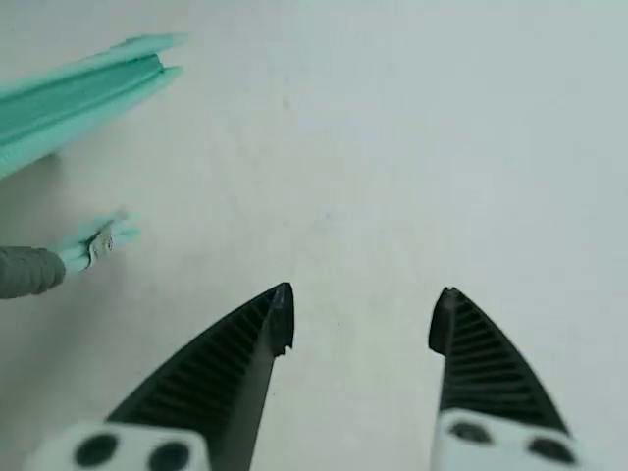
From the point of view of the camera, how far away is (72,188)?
0.285 metres

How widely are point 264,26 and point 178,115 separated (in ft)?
0.318

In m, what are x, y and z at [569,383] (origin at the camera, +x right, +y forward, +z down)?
(0.140, 0.253, 0.084)

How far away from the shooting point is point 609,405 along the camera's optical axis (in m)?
0.250

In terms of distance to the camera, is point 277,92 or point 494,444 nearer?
point 494,444

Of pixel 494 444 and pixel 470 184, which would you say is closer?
pixel 494 444

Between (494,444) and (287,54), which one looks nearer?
(494,444)

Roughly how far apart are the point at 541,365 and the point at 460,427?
8.15 inches

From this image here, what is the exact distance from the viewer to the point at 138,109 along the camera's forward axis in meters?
0.306

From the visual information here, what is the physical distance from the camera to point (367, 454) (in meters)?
0.239

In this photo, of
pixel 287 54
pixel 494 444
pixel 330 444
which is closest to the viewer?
pixel 494 444

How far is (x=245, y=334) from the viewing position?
0.112 meters

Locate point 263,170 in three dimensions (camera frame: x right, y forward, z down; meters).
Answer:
(-0.040, 0.292, -0.043)

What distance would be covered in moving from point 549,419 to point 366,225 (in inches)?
8.02

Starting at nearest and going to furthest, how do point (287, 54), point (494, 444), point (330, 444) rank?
1. point (494, 444)
2. point (330, 444)
3. point (287, 54)

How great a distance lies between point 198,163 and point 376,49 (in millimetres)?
154

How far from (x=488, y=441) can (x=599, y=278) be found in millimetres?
244

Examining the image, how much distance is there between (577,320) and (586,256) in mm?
42

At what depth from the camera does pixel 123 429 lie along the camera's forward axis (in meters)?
0.077

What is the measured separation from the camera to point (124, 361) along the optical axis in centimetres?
24.8

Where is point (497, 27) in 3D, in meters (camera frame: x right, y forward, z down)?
(0.131, 0.336, -0.157)

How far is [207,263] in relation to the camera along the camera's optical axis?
0.884 ft

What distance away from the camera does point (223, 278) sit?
0.267 m
